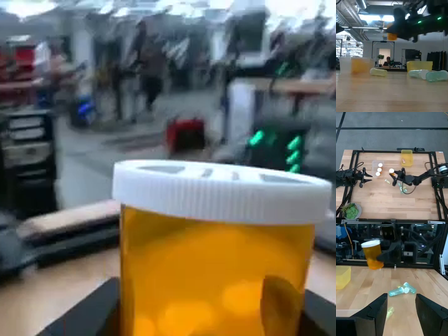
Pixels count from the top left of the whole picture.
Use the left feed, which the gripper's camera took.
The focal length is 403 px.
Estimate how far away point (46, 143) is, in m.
0.343
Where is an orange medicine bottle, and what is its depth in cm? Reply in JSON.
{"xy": [215, 305], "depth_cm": 7.5}
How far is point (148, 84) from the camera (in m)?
4.886
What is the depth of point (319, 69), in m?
3.440
